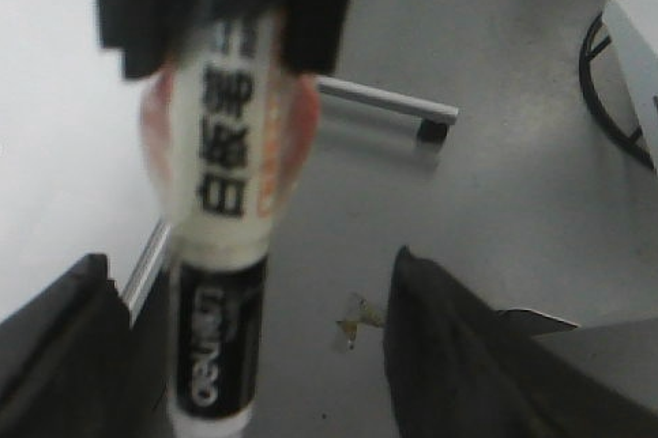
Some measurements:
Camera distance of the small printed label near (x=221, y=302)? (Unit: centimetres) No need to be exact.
10 centimetres

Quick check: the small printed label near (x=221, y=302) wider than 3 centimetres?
no

